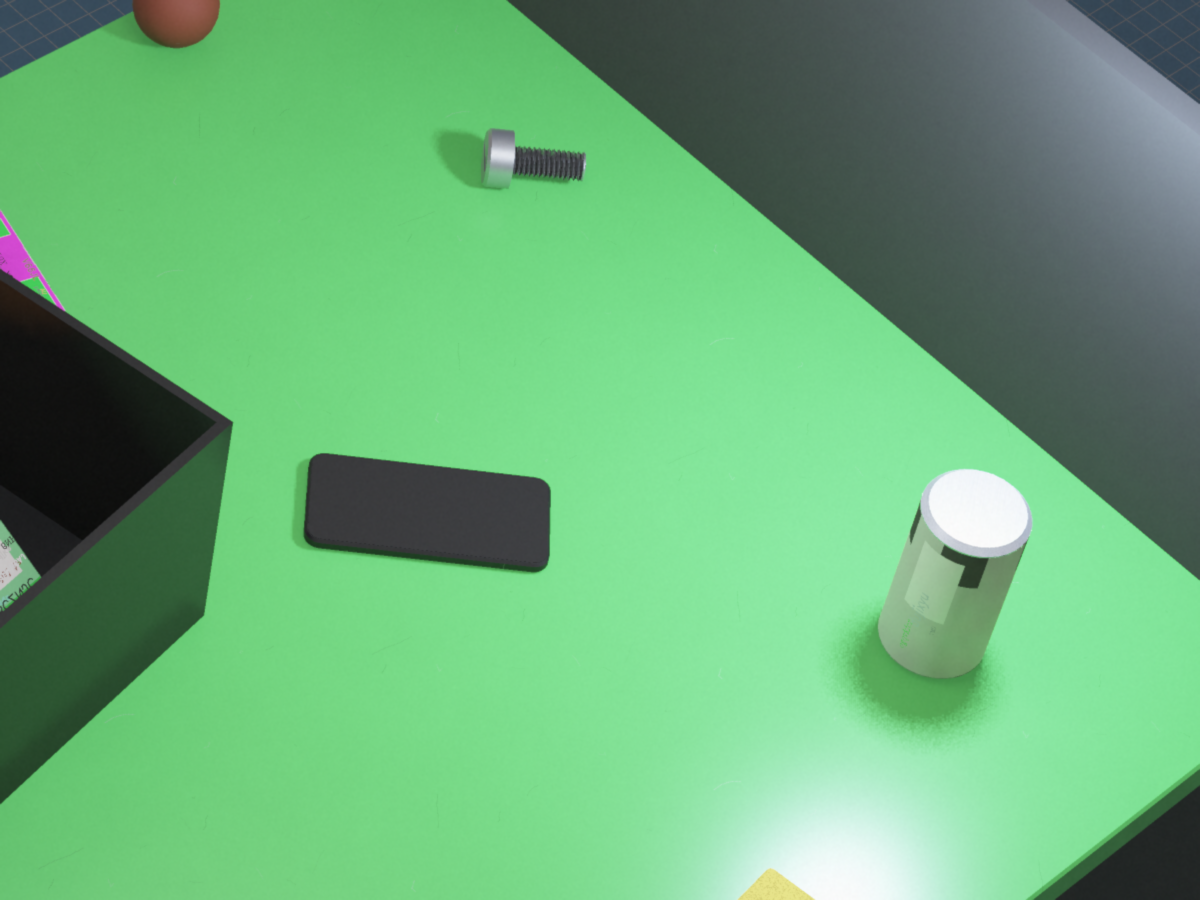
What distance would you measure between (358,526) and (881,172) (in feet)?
1.343

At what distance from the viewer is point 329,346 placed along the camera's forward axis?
8.185 feet

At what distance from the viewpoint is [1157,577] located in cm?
248.4

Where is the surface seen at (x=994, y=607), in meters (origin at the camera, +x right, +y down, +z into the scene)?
(0.230, 0.092, 2.358)

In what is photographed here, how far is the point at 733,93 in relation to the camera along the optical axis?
8.527 ft

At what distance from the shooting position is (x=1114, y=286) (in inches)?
95.33

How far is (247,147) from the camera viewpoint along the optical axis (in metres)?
2.596

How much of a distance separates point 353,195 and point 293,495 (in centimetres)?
25.8

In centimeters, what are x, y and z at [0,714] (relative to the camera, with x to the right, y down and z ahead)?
(-32.0, 14.1, 215.8)

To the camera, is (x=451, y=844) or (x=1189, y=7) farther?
(x=1189, y=7)

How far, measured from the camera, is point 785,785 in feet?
7.643

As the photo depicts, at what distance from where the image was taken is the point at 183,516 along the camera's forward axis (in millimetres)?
2228

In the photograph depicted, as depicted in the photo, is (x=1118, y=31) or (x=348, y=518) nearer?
(x=348, y=518)

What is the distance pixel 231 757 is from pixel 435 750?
0.117 metres

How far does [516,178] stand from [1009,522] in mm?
465

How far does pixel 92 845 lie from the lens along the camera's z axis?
2.222 m

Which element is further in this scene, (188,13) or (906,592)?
(188,13)
